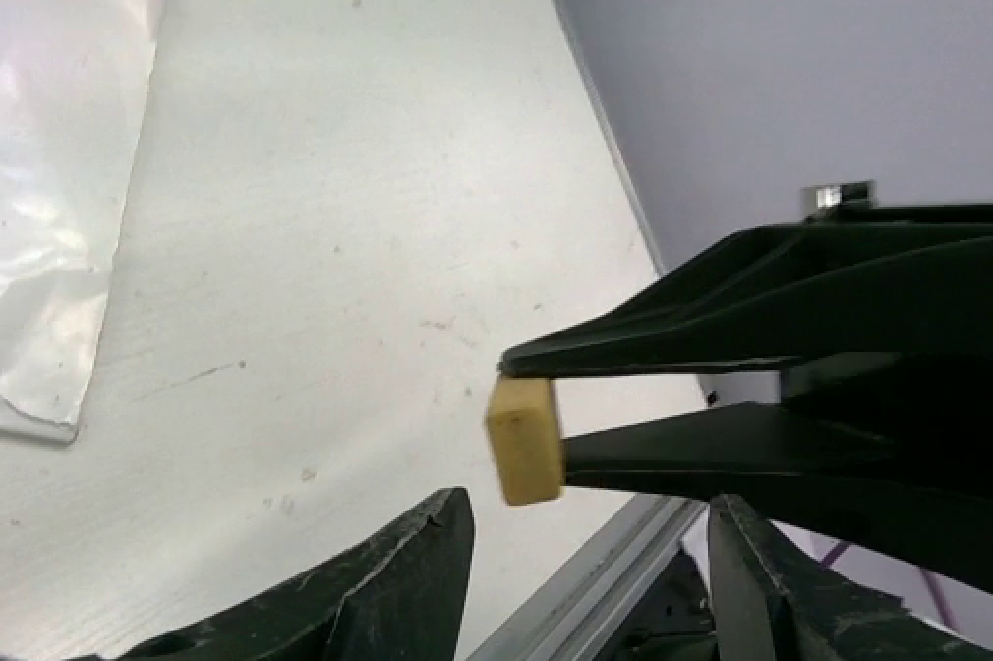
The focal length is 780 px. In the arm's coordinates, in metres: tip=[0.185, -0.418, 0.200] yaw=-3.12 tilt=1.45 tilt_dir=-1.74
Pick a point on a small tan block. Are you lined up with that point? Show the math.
Small tan block: pixel (522, 416)
Where the gripper would land if it went straight down: (131, 616)
Error right in the picture ≈ -0.008 m, after correcting for the viewing angle (in raw pixels, the point is right of the landing spot)
Error up in the picture ≈ 0.020 m
Picture right, in the arm's axes = (cos(yaw), sin(yaw)) = (cos(-3.12), sin(-3.12)) = (-1.000, -0.022)
Picture up, in the arm's axes = (-sin(yaw), cos(yaw)) = (0.022, -1.000)
Move = error right · picture right + error up · picture up = -0.008 · (-1.000, -0.022) + 0.020 · (0.022, -1.000) = (0.008, -0.020) m
New position = tip + move = (0.185, -0.418) + (0.008, -0.020) = (0.193, -0.438) m
Distance to move = √(0.008² + (-0.020)²) = 0.022 m
Lined up (within 0.02 m)? 0.022 ≥ 0.02, so no
